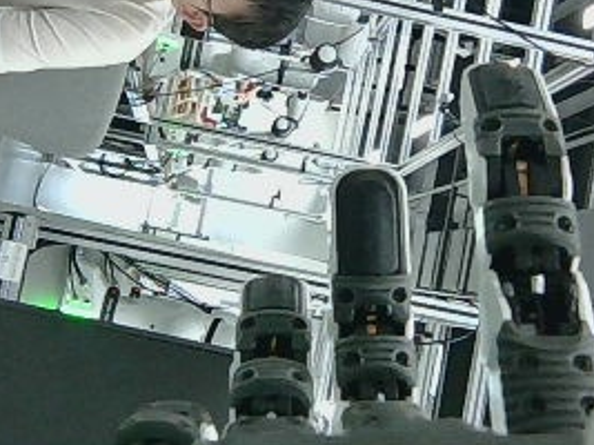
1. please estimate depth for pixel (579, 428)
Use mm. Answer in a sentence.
The depth of pixel (579, 428) is 183 mm.
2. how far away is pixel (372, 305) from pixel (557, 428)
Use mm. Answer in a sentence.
The distance from pixel (557, 428) to pixel (372, 305) is 75 mm.
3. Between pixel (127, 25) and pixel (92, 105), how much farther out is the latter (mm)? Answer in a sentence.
Pixel (92, 105) is more remote from the camera than pixel (127, 25) by 348 mm.
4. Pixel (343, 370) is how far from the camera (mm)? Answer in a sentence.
The camera is separated from pixel (343, 370) by 250 mm.
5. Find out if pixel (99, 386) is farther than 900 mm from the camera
no
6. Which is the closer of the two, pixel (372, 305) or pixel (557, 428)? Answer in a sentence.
Between pixel (372, 305) and pixel (557, 428), the one more in the foreground is pixel (557, 428).
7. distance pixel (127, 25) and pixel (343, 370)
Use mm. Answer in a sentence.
The direct distance between pixel (127, 25) and pixel (343, 370) works out to 1387 mm.
